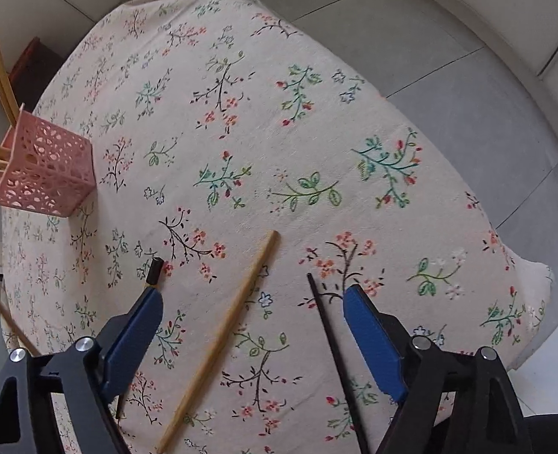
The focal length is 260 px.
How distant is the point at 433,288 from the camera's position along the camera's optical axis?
13.4 cm

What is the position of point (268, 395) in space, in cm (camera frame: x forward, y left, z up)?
(15.2, 0.4, -11.4)

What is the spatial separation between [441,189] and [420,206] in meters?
0.019

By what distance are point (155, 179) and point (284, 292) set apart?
0.439ft

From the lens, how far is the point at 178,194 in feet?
0.609

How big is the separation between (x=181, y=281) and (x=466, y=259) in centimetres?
19.1

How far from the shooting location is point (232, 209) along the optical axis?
173 mm

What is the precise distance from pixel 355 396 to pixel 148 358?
0.533 ft

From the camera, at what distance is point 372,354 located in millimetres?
85

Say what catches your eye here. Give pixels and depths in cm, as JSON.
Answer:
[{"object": "floral-clothed table", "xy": [258, 130], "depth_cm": 17.4}]

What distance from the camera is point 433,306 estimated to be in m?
0.133

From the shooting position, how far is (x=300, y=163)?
0.537ft

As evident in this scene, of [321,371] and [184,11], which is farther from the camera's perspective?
[184,11]

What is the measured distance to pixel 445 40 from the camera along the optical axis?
0.379 m

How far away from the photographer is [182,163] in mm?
188

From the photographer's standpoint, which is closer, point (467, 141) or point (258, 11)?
point (258, 11)

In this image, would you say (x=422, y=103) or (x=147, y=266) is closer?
(x=147, y=266)

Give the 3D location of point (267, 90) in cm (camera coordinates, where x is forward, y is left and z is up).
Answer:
(17.5, 0.6, 10.0)
